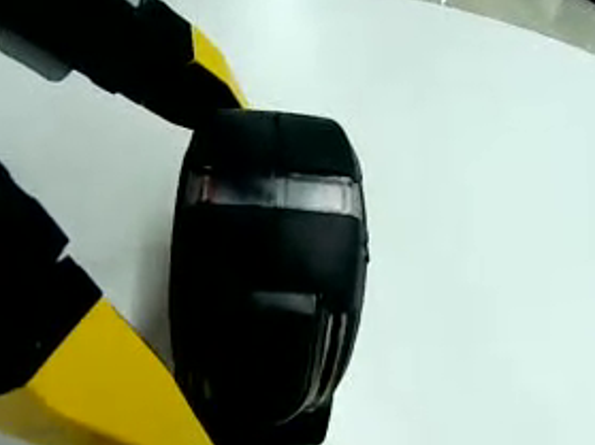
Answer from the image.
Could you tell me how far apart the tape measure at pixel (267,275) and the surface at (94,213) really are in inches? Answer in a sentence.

The real-world distance between the tape measure at pixel (267,275) and the surface at (94,213) is approximately 5.0 in.

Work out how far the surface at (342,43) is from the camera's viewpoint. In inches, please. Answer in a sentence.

The camera depth at the surface at (342,43) is 12.2 in.

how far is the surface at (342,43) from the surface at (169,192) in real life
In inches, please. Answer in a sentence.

A straight line from the surface at (169,192) to the surface at (342,43) would be 7.3 in long.

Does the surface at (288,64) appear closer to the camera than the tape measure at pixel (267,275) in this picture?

no

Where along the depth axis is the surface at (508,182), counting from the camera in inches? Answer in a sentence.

From the lens, the surface at (508,182) is about 9.6 in away.

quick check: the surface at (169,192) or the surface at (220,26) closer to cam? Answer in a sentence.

The nearer to the camera, of the surface at (169,192) and the surface at (220,26), is the surface at (169,192).

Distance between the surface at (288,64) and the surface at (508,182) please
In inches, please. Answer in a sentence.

The estimated distance from the surface at (508,182) to the surface at (288,64) is 6.0 in.

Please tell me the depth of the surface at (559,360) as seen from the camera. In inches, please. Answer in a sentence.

The range from the camera to the surface at (559,360) is 6.9 in.

